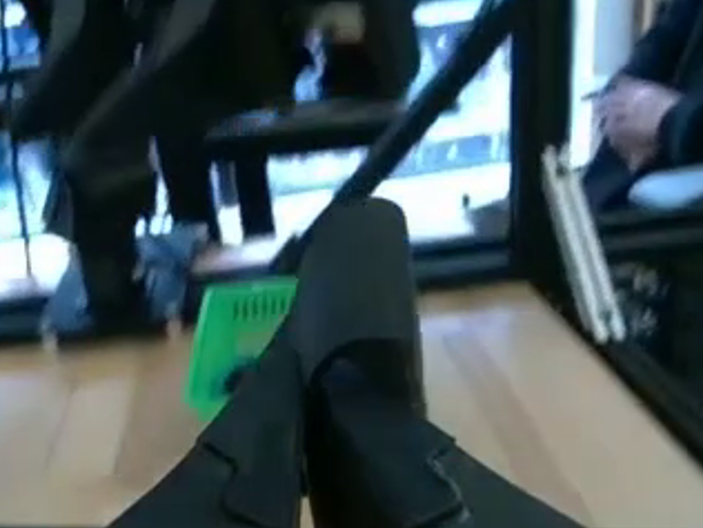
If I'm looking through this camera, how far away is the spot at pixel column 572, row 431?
45.5 cm

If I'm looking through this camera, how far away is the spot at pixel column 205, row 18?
23.5 cm

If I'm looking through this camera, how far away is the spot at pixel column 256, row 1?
23.8 cm

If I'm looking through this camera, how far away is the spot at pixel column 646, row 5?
305.6 cm

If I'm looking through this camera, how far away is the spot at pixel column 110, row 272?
58.0 cm

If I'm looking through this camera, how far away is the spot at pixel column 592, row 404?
47.8 cm

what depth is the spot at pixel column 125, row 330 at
58.6 cm

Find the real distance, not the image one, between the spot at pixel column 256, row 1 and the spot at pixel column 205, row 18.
1.8 cm

